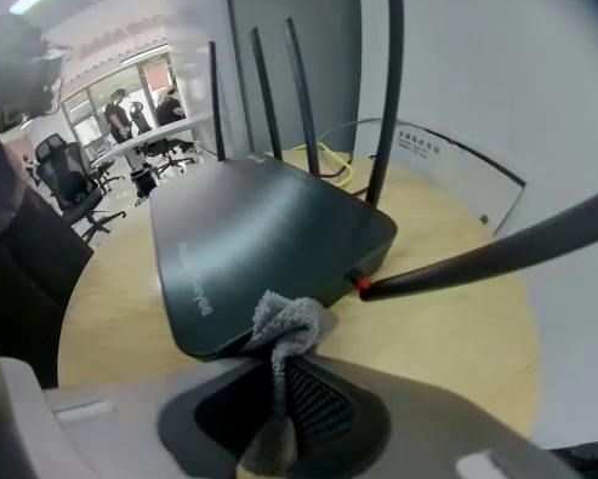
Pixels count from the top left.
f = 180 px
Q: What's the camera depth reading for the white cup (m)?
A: I don't see a white cup.
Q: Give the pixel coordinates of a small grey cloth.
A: (x=288, y=319)
